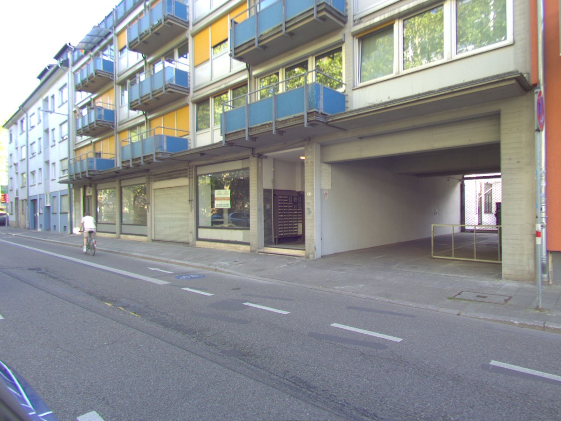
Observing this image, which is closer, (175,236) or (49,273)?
(49,273)

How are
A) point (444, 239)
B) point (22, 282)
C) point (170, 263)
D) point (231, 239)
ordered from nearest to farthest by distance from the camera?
point (22, 282) < point (170, 263) < point (231, 239) < point (444, 239)

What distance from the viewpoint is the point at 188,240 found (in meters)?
15.4

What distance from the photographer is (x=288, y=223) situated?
12881 millimetres

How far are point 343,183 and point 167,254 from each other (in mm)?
6757

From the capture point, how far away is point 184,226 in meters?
15.6

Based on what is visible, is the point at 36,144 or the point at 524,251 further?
the point at 36,144

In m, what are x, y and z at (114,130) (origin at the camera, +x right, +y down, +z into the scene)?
(-9.57, -4.50, 20.57)

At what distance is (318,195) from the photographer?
10.3m

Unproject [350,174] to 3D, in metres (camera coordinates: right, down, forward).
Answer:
(2.37, -1.20, 11.78)

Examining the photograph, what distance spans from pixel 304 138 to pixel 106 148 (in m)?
16.2

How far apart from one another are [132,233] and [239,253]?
9593 mm

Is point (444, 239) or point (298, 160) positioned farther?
point (444, 239)

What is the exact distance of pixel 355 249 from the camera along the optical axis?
11.9 m

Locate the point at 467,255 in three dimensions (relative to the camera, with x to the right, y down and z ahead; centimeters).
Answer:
(542, 127, 991)

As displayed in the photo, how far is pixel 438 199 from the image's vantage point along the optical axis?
17430 millimetres

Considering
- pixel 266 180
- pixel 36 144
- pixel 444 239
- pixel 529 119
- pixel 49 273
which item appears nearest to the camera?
pixel 529 119

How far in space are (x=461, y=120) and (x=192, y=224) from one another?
10.9m

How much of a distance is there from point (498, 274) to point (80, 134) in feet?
78.2

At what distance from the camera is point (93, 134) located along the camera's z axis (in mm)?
22245

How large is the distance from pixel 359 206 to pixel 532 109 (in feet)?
20.6

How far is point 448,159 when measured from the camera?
12449 millimetres

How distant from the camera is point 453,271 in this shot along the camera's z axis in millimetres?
7773
